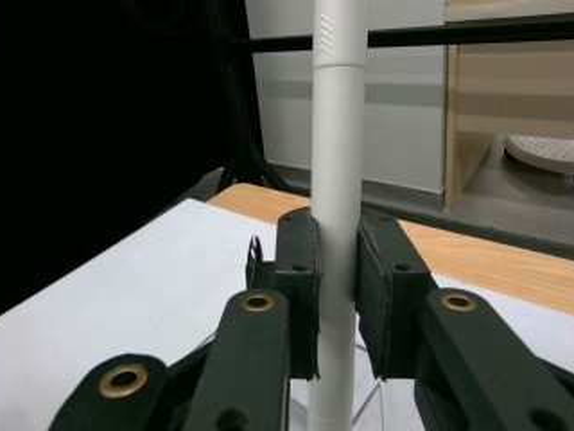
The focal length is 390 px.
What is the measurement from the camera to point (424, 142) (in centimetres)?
142.4

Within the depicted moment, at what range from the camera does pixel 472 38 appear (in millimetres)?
872

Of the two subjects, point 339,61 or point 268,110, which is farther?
point 268,110

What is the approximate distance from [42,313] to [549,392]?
48.4 cm

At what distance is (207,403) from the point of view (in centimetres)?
4.8

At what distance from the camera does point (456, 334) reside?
5.9cm

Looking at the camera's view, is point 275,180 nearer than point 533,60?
No

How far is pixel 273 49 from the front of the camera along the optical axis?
1.23 metres

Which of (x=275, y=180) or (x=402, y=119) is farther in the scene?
(x=275, y=180)

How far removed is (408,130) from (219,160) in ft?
2.41

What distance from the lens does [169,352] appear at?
1.131ft

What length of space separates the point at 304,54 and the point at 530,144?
3.345 feet

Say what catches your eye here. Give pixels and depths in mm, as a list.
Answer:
- white pen (338, 162): 90 mm

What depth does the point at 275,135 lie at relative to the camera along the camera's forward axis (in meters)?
1.86

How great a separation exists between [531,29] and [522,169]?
102.7 cm

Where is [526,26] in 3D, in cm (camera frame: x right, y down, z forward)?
(50.3, -39.8, 79.8)

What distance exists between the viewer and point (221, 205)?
0.58 m

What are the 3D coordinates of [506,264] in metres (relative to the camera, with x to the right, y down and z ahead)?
(0.223, 0.050, 0.387)
